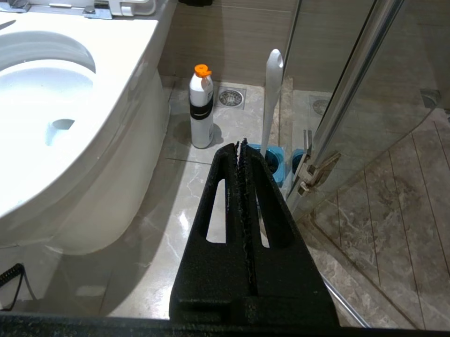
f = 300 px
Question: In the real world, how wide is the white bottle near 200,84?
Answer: 61 millimetres.

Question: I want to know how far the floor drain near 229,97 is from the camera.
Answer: 1035 millimetres.

